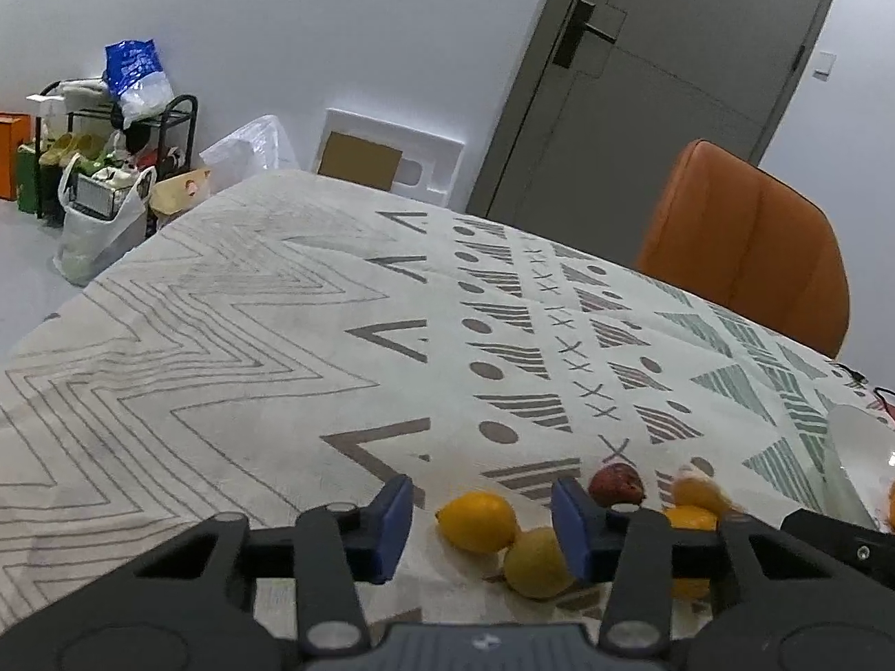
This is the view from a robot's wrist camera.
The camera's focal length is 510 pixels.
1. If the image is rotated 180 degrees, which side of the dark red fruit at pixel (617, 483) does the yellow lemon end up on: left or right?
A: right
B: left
A
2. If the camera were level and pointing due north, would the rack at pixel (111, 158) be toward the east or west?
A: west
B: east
A
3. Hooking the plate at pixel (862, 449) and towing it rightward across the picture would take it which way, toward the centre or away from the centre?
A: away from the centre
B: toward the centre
A
